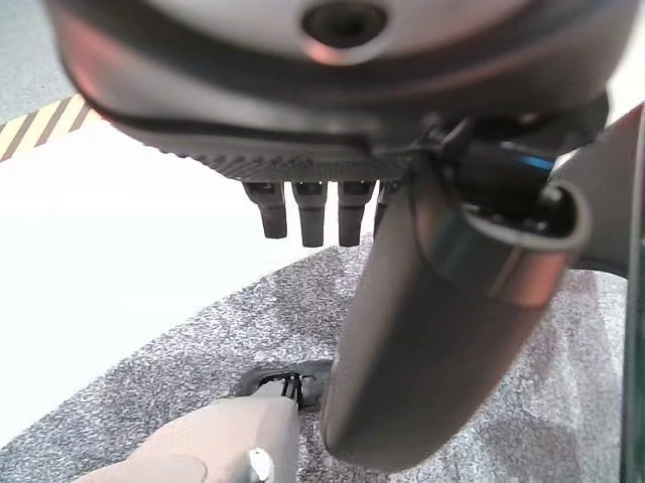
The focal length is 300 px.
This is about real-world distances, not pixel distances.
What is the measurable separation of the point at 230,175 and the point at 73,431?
1.613 feet

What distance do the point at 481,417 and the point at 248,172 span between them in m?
0.511

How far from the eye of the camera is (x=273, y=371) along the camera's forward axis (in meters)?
0.402

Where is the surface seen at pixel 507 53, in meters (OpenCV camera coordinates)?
(0.026, -0.030, 0.046)

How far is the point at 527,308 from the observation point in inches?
1.79

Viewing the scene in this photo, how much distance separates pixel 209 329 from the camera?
42.9cm

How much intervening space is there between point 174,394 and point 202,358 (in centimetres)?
5.5

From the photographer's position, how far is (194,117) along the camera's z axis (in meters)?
0.057

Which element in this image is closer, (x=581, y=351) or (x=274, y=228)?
(x=274, y=228)

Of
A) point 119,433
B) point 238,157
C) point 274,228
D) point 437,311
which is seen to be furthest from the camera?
point 119,433

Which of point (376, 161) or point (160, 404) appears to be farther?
point (160, 404)

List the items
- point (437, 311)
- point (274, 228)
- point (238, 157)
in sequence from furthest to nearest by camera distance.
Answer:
1. point (274, 228)
2. point (238, 157)
3. point (437, 311)

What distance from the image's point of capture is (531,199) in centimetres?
5.1

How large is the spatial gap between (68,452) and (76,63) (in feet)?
1.705

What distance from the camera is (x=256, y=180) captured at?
9.1cm

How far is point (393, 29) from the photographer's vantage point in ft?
0.150

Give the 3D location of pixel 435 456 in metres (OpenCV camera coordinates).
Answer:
(0.141, 0.287, 0.432)

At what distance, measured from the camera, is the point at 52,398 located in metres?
0.390

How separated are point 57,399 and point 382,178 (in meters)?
0.528

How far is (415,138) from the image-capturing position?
5.7cm

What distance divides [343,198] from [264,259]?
1.068 ft

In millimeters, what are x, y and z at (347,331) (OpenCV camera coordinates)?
(3, 18, 70)

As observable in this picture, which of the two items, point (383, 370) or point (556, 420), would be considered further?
point (556, 420)
